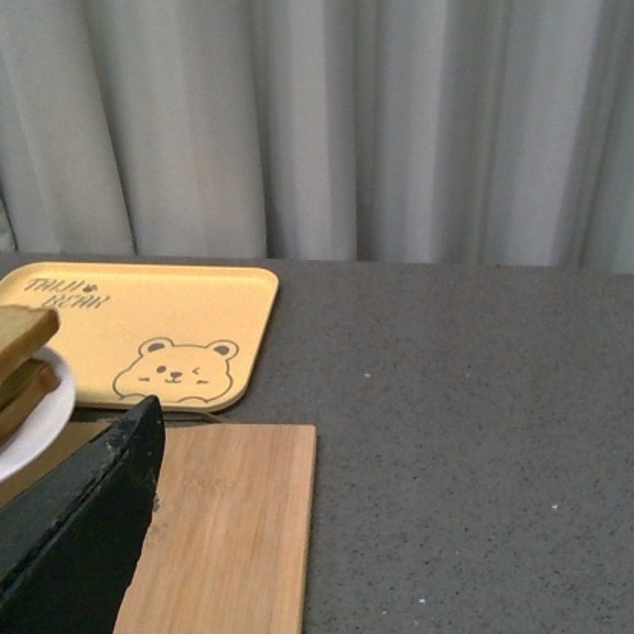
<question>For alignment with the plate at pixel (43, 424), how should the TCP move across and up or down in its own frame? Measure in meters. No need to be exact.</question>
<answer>Shift 0.20 m left and 0.20 m down.</answer>
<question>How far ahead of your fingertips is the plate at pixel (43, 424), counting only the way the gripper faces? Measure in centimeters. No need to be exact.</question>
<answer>21 cm from the fingertips.</answer>
